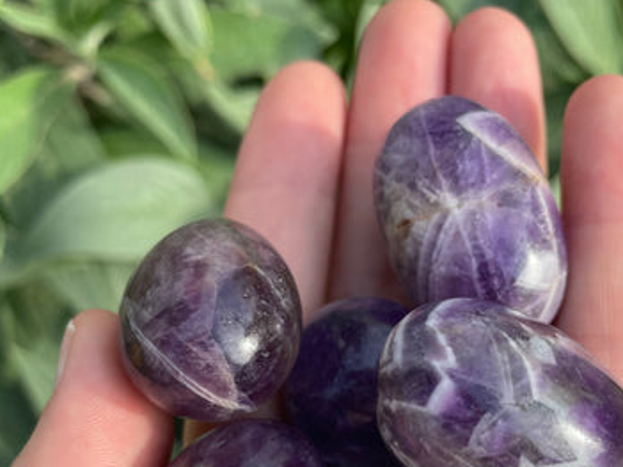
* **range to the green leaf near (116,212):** 261 millimetres
